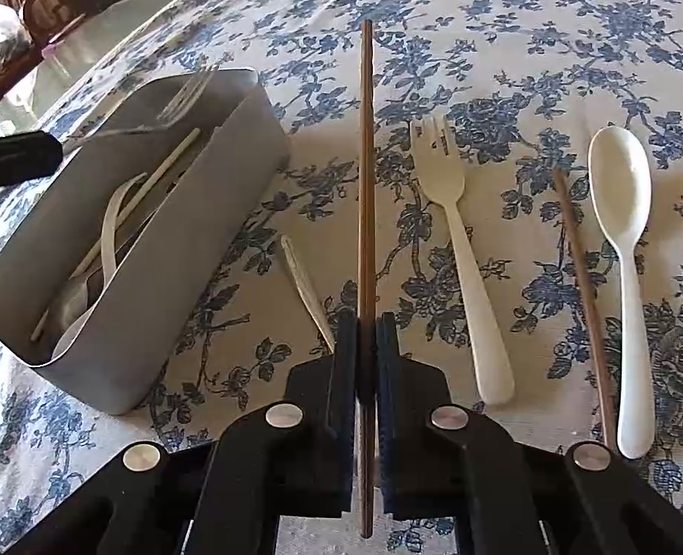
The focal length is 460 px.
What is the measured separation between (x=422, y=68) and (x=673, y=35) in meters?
0.21

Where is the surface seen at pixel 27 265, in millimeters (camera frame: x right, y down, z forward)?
(-198, -1, 238)

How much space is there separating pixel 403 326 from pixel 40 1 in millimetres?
1962

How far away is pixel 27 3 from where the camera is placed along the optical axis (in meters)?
1.23

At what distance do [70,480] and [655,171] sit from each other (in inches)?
13.37

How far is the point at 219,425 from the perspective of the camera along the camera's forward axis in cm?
18.7

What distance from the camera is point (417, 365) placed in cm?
9.9

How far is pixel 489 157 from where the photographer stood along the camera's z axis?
23.2 cm

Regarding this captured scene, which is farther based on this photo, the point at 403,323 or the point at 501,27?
the point at 501,27

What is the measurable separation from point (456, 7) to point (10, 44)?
1.91m

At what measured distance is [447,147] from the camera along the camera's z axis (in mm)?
244

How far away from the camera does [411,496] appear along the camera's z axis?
2.69 inches

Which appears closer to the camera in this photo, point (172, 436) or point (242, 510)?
point (242, 510)

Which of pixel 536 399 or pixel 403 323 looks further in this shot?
pixel 403 323

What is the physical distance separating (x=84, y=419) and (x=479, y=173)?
0.25 m

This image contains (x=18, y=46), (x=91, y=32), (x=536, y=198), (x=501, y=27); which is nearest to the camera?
(x=536, y=198)

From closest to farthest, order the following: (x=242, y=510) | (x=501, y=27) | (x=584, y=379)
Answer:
(x=242, y=510) < (x=584, y=379) < (x=501, y=27)

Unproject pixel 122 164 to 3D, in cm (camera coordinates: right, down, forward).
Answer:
(-15.9, -7.6, 29.5)

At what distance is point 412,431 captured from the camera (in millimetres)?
79

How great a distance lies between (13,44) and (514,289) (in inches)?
81.25

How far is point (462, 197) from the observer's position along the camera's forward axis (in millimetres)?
222

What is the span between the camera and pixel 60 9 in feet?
4.41

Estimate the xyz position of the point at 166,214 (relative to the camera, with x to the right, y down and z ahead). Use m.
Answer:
(-0.081, -0.027, 0.197)
